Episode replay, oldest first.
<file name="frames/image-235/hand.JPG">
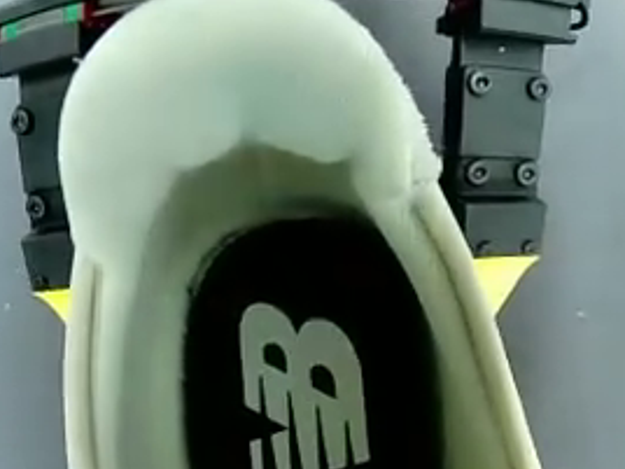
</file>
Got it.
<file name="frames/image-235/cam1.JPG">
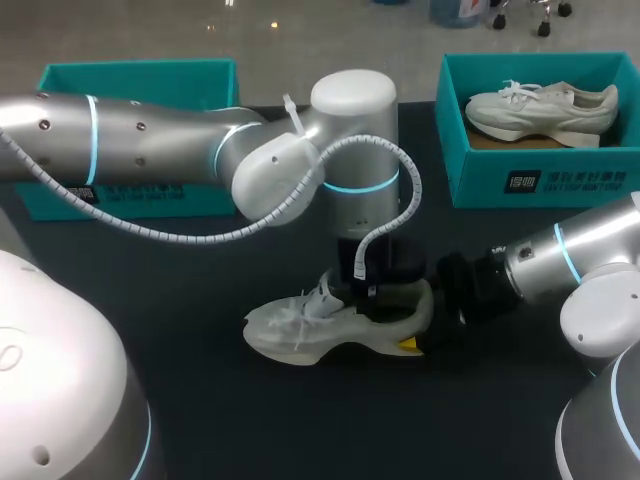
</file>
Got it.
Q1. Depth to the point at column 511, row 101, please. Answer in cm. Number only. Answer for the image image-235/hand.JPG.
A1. 10.1

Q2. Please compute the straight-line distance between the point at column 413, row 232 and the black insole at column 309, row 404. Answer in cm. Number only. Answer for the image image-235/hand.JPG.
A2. 5.7

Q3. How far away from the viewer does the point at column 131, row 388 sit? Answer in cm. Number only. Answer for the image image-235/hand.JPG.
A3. 8.0

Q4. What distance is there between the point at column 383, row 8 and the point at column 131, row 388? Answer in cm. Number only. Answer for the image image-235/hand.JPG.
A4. 18.1

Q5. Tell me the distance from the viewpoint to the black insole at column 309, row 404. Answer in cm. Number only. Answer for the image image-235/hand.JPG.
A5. 11.0

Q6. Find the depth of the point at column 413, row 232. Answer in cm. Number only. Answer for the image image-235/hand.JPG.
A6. 7.3

